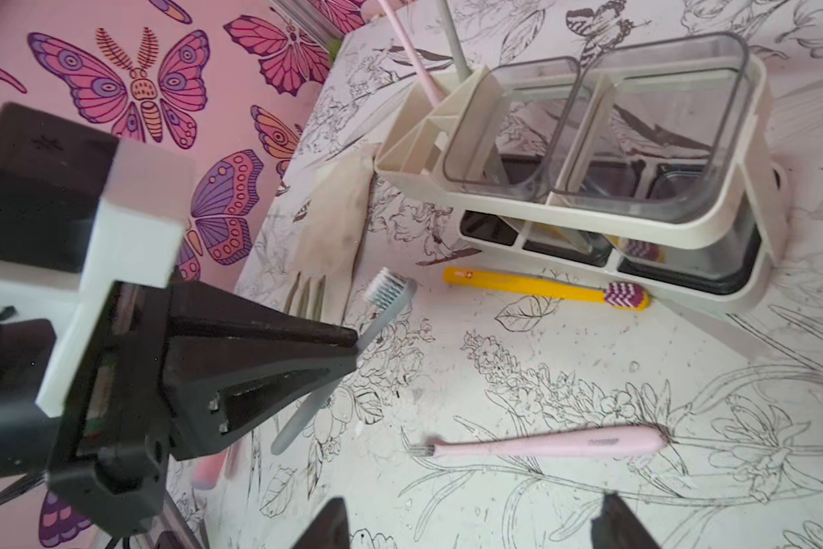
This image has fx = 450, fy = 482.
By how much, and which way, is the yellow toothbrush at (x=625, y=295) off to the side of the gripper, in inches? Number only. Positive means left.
-3.6
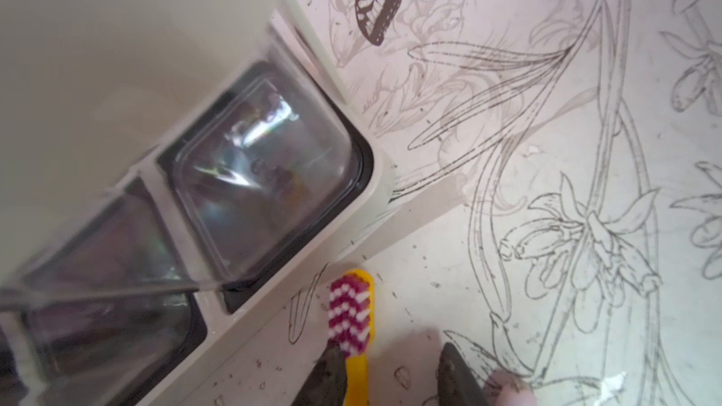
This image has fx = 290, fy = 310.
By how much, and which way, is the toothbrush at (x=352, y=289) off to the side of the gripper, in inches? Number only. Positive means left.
0.6
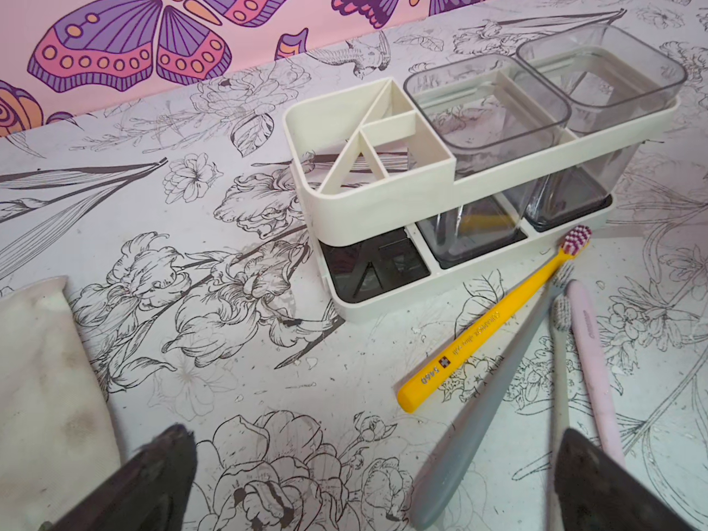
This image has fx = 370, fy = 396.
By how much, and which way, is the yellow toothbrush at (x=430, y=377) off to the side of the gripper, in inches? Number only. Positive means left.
-1.3
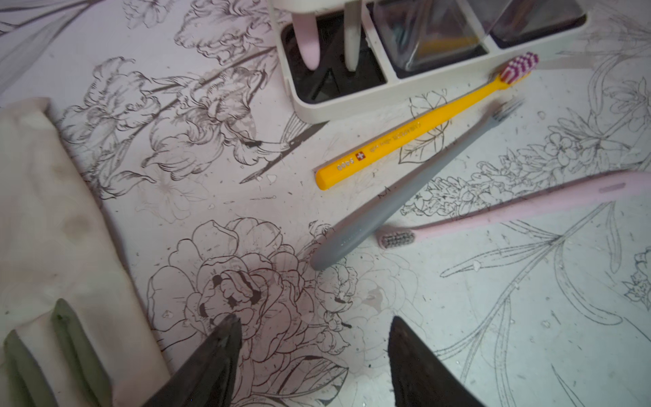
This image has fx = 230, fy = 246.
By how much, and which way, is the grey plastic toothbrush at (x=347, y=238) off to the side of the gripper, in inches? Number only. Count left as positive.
-0.8
